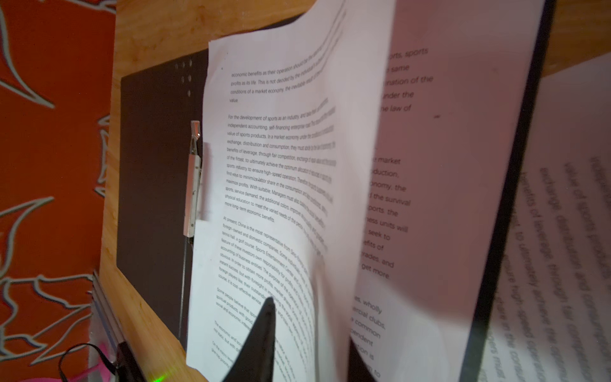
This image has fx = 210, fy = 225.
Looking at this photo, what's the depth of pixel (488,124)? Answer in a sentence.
In this image, the depth of pixel (488,124) is roughly 93 millimetres.

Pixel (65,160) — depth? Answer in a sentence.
Relative to the camera, pixel (65,160) sits at a depth of 417 millimetres.

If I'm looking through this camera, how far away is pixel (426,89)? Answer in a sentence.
The z-distance from the camera to pixel (426,89) is 106 millimetres.

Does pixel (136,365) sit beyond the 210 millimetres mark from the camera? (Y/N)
Y

